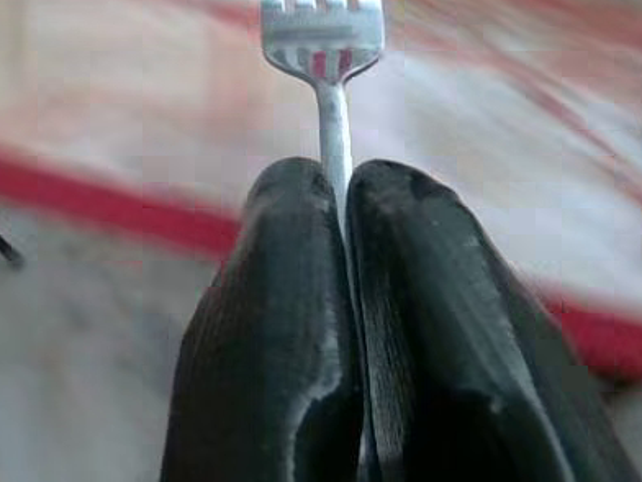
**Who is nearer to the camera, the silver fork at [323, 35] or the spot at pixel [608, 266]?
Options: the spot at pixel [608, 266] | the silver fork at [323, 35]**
the silver fork at [323, 35]

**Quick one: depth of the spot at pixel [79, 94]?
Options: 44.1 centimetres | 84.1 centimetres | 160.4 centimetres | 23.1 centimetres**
23.1 centimetres

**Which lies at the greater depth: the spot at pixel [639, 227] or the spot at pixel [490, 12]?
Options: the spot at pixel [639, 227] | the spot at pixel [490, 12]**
the spot at pixel [490, 12]

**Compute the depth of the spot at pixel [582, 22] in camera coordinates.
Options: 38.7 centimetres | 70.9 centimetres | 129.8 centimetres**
38.7 centimetres

